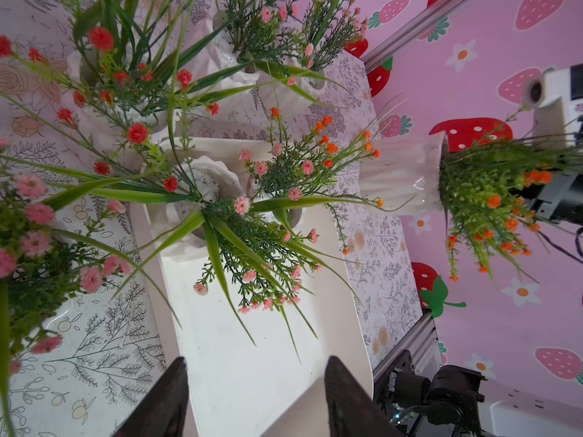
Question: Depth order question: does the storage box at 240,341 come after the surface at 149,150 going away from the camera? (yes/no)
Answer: yes

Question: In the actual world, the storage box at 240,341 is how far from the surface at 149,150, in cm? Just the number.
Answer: 23.7

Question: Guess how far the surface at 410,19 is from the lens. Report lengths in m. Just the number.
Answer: 0.691

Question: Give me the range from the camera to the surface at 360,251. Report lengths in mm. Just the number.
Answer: 535

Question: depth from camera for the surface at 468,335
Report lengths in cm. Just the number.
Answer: 70.0

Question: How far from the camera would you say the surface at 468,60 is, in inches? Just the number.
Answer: 25.8

